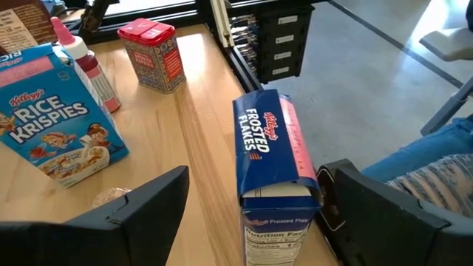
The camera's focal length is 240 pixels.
Sideways adjustment for the blue cereal box at x=58, y=129? Measure in cm.
=> left 17.0 cm
How far forward is the blue cereal box at x=58, y=129, measured from the fingertips along where the gripper points? Measure in cm.
=> 10.1 cm
